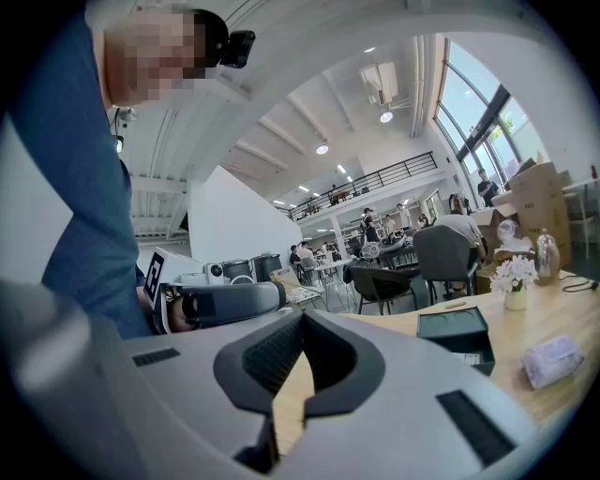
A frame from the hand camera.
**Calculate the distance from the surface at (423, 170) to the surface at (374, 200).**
2.36 m

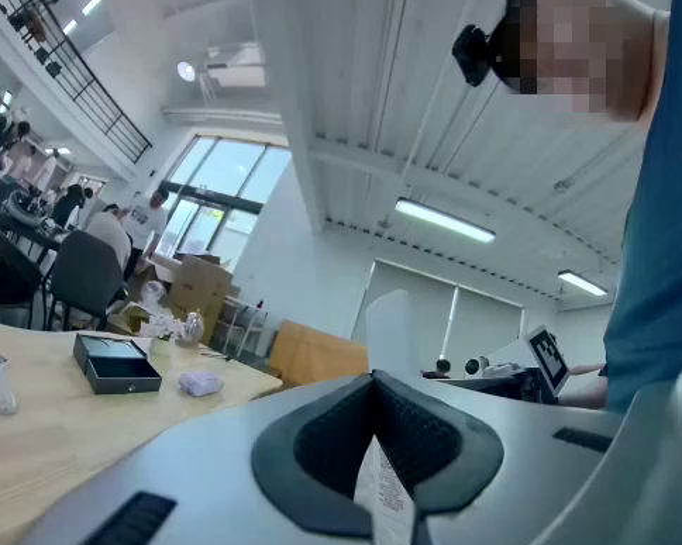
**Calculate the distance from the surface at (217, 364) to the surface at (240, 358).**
1.98 m

